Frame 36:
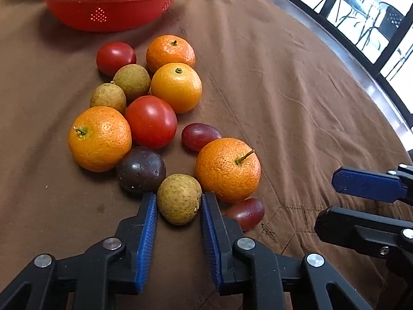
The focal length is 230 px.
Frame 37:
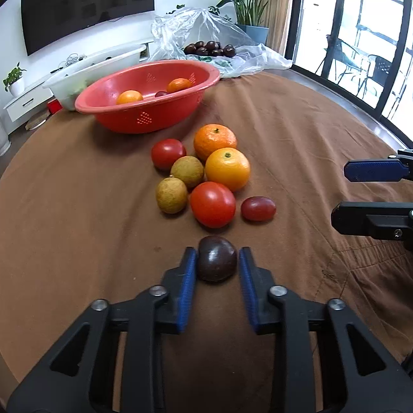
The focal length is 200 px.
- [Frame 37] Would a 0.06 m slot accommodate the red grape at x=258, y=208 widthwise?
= Yes
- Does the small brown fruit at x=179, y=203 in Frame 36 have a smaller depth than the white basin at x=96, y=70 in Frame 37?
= Yes
